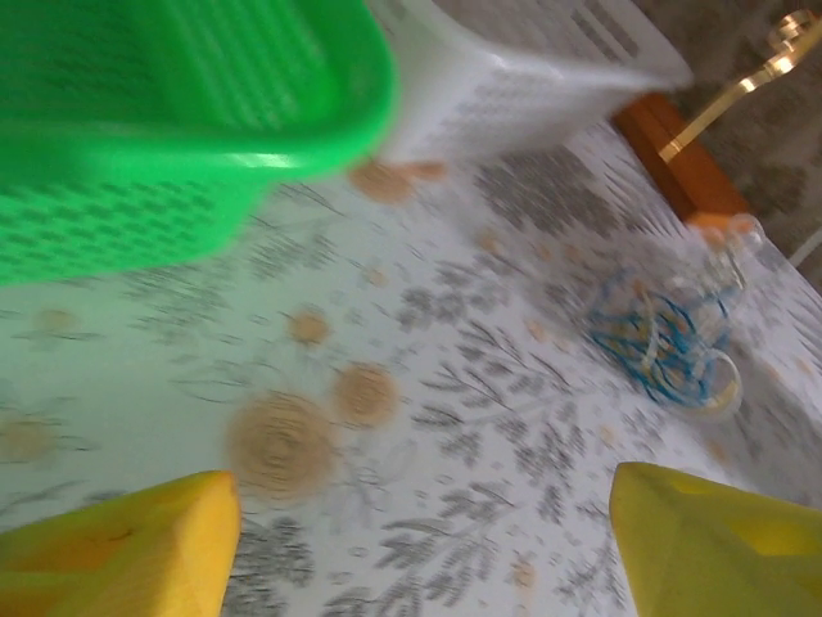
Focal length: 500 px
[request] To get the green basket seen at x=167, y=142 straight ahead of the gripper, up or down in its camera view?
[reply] up
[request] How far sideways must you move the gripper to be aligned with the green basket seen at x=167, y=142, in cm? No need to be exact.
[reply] 6 to the left
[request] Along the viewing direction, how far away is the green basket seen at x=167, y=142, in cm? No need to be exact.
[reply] 11
